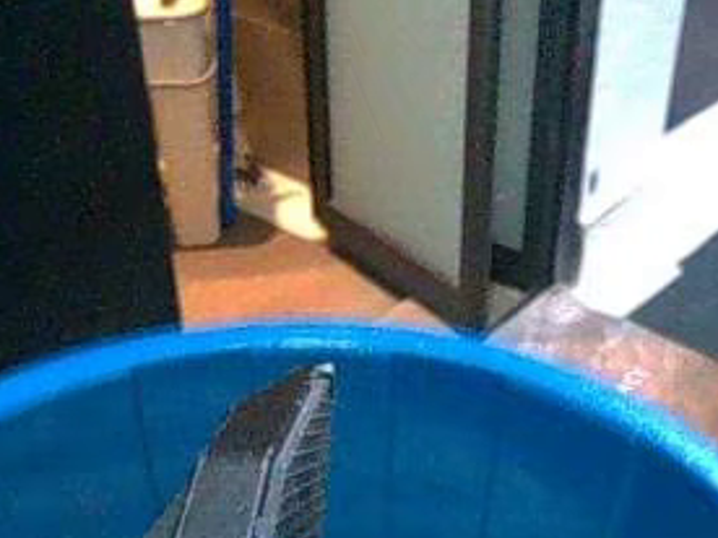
Input: What's the straight distance from the spot at (503, 217) over to the spot at (518, 63)?
(a) 9 cm
(b) 40 cm
(c) 19 cm
(d) 5 cm
Output: c
Input: How much farther into the scene does the spot at (230, 230) lie than the spot at (623, 313)?
(a) 17 cm
(b) 11 cm
(c) 26 cm
Output: c
Input: How much distance lies between the spot at (623, 313) and the spot at (102, 391), point to point?
(a) 96 cm
(b) 53 cm
(c) 175 cm
Output: a
Input: Looking at this photo, what's the depth of the spot at (518, 63)?
(a) 111 cm
(b) 217 cm
(c) 424 cm
Output: a
Input: In this picture, how far from the camera is the spot at (503, 217)?
(a) 285 cm
(b) 187 cm
(c) 81 cm
(d) 123 cm
Output: d
Input: Check which of the spot at (365, 230) and the spot at (102, 391) is farther from the camera.
(a) the spot at (102, 391)
(b) the spot at (365, 230)
Output: b
Input: Work out how far the spot at (365, 240) is from the camera's viewpoint.
(a) 70 cm
(b) 37 cm
(c) 132 cm
(d) 248 cm
Output: c
Input: What distance separates the spot at (230, 230) from the spot at (365, 240)?
(a) 39 cm
(b) 62 cm
(c) 24 cm
Output: c
